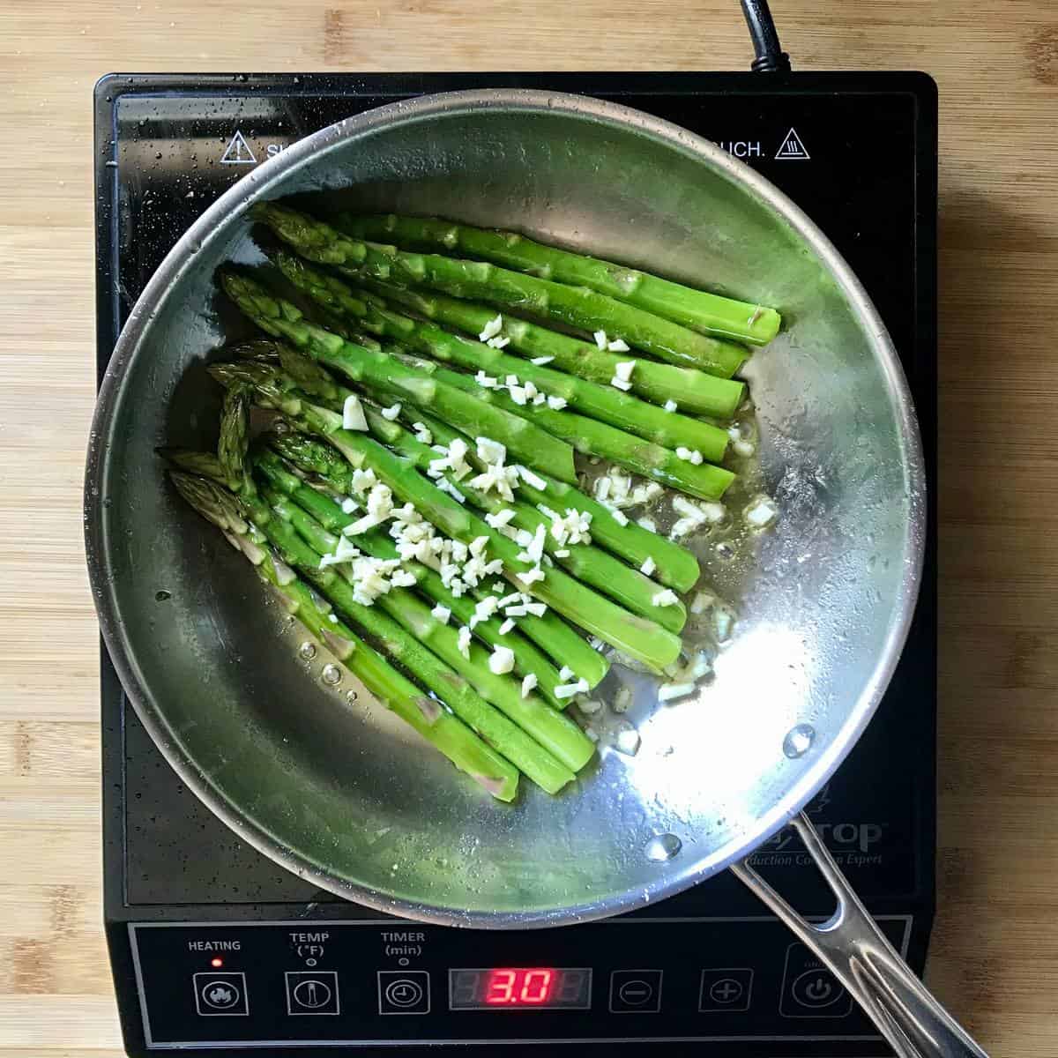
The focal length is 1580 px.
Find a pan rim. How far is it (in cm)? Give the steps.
Location: (231, 216)
Edges: (218, 203), (802, 806)
Span in the image = sqrt((802 - 218)**2 + (806 - 203)**2) = 839 px
Actual span ~ 26.3 cm
Distance = focal length * actual span / span in the image = 1580 * 26.3 / 839 = 49.5 cm
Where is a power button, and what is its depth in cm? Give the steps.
Location: (811, 988)
Edges: (786, 952), (836, 1017)
Span in the image = sqrt((836 - 786)**2 + (1017 - 952)**2) = 82 px
Actual span ~ 2.8 cm
Distance = focal length * actual span / span in the image = 1580 * 2.8 / 82 = 54.0 cm
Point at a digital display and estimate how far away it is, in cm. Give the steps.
Location: (519, 988)
Edges: (449, 989), (591, 988)
Span in the image = sqrt((591 - 449)**2 + (989 - 988)**2) = 142 px
Actual span ~ 4.9 cm
Distance = focal length * actual span / span in the image = 1580 * 4.9 / 142 = 54.5 cm
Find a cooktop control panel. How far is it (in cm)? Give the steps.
Location: (488, 984)
Edges: (138, 984), (905, 947)
Span in the image = sqrt((905 - 138)**2 + (984 - 947)**2) = 768 px
Actual span ~ 26.3 cm
Distance = focal length * actual span / span in the image = 1580 * 26.3 / 768 = 54.1 cm
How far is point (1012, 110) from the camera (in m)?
0.57
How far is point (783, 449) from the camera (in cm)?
56.0
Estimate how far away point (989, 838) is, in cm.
57.4
